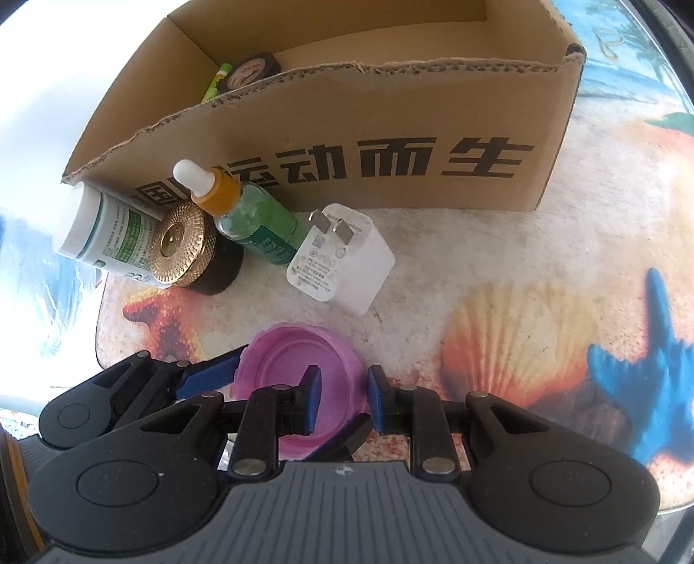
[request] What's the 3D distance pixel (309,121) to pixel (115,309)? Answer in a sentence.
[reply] The distance from pixel (309,121) to pixel (115,309) is 0.277 meters.
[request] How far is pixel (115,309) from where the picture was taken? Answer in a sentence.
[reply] The photo places pixel (115,309) at a depth of 0.262 meters.
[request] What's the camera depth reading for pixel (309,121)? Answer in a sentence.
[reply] Pixel (309,121) has a depth from the camera of 0.109 meters.
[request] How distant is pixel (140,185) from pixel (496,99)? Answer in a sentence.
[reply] Measured point to point, pixel (496,99) and pixel (140,185) are 0.198 meters apart.
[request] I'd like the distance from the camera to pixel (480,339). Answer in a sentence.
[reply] Pixel (480,339) appears at a camera distance of 0.150 meters.
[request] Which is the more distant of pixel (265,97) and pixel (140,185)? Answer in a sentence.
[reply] Of the pair pixel (265,97) and pixel (140,185), the one farther out is pixel (140,185).
